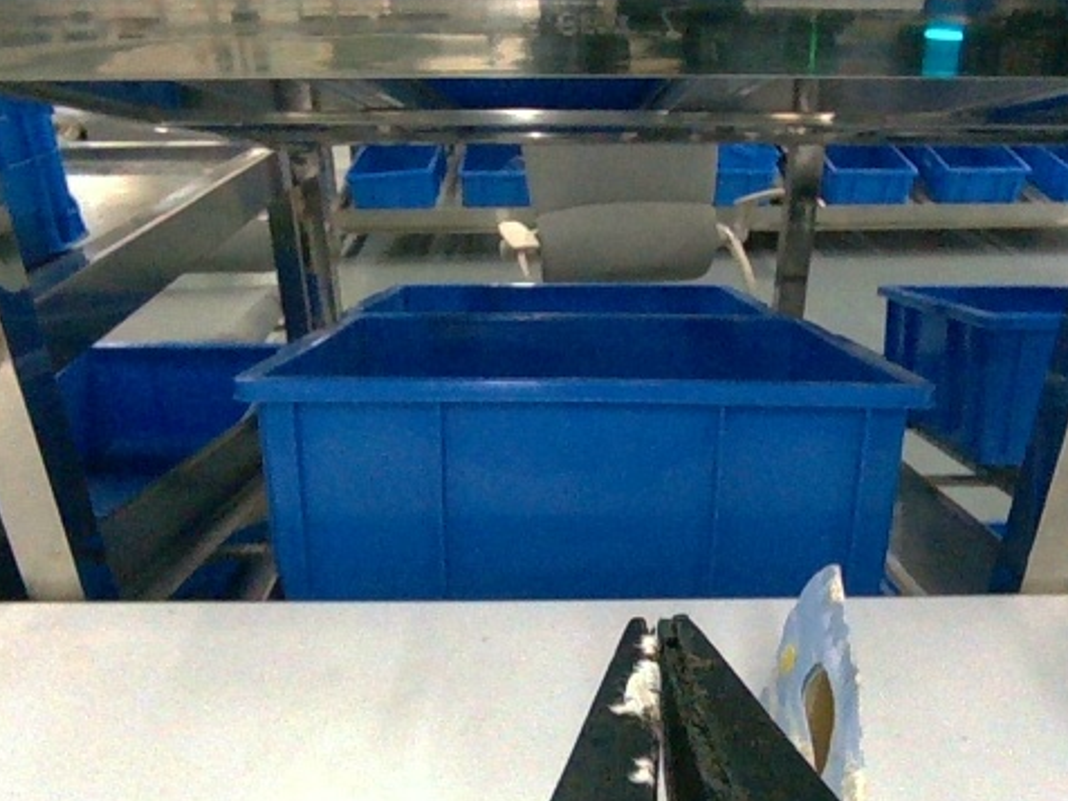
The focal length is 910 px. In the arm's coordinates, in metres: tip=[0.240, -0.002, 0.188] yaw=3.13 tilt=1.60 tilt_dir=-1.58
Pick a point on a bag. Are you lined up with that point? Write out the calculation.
Bag: at (815, 678)
Where the gripper would land if it went straight down: below the image
Offset right in the image ≈ 0.076 m
Offset up in the image ≈ 0.164 m
Image right, in the arm's axes = (cos(yaw), sin(yaw)) = (cos(3.13), sin(3.13)) = (-1.000, 0.012)
Image up, in the arm's axes = (-sin(yaw), cos(yaw)) = (-0.012, -1.000)
Move = offset right * image right + offset up * image up = 0.076 * (-1.000, 0.012) + 0.164 * (-0.012, -1.000) = (-0.078, -0.163) m
Target = tip + move = (0.240, -0.002) + (-0.078, -0.163) = (0.162, -0.165) m
Length of the move = sqrt((-0.078)^2 + (-0.163)^2) = 0.181 m
Lined up (within 0.02 m)? 0.181 >= 0.02, so no
